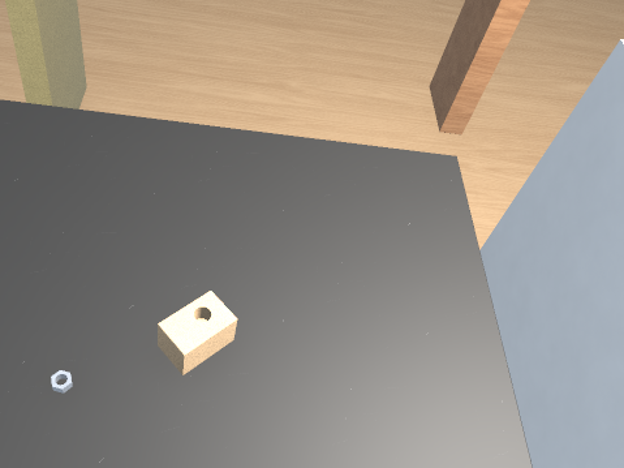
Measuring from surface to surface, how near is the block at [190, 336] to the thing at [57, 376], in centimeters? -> 9.6
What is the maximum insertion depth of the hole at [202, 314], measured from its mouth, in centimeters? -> 2.5
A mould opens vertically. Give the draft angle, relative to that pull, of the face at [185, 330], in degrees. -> 90
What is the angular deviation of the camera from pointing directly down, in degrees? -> 41
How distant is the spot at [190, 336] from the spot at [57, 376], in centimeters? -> 14.3
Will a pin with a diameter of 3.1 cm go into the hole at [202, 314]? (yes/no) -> no
